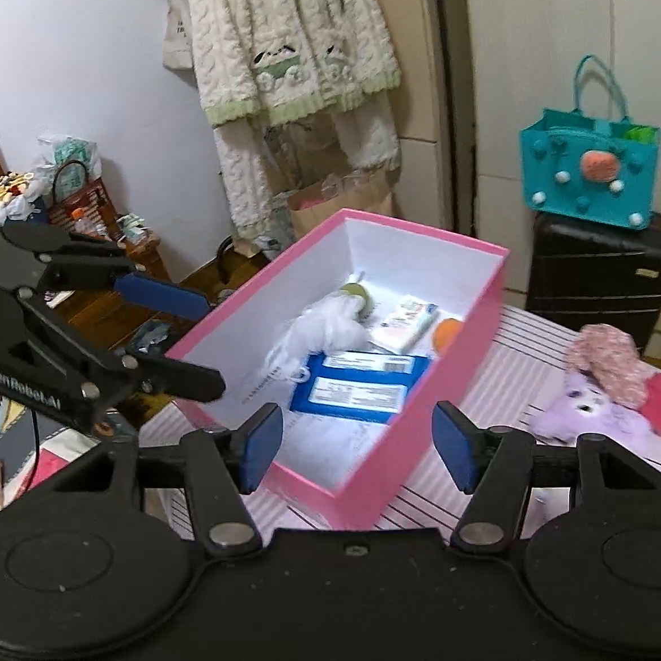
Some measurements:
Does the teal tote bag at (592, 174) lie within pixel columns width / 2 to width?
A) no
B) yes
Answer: B
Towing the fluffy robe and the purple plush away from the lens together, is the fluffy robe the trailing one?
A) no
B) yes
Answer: A
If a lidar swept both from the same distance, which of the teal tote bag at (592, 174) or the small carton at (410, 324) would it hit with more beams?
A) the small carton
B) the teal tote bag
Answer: B
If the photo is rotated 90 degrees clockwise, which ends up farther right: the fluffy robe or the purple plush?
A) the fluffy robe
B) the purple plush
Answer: A
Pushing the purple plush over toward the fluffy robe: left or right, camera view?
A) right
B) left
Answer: B
